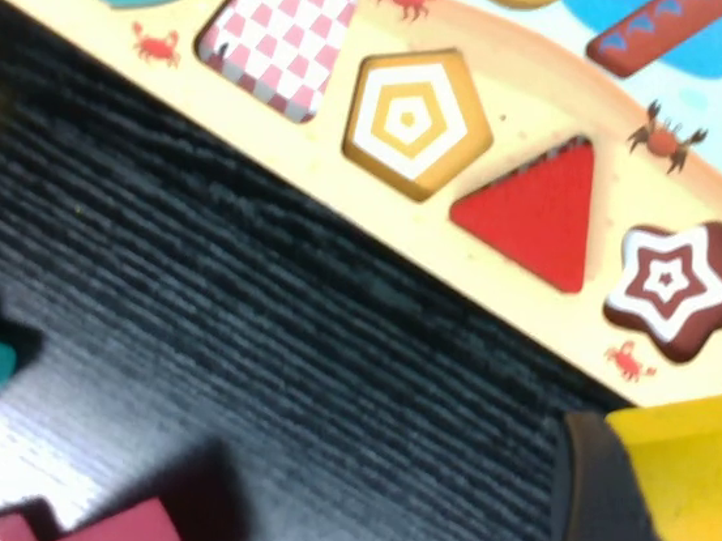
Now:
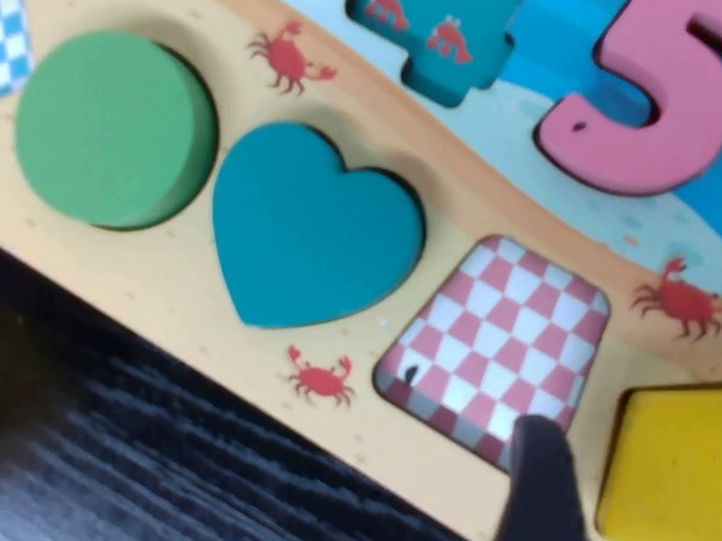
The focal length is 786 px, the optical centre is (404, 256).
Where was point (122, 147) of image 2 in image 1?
out of view
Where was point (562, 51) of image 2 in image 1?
out of view
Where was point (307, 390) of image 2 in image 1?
[147, 54]
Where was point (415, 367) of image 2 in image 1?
[227, 44]
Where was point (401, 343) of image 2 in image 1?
[216, 25]
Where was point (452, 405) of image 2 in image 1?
[253, 72]
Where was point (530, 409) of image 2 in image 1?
[306, 76]
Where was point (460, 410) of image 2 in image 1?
[258, 76]
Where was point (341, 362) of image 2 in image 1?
[171, 35]
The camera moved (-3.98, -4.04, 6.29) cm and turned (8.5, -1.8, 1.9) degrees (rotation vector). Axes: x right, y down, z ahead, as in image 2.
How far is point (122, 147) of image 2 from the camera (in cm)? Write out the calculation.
Same point in image 1: out of view, so can't triangulate
Estimated depth ≈ 13.6 cm
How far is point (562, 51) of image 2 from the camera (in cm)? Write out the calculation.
Same point in image 1: out of view, so can't triangulate
Estimated depth ≈ 13.2 cm
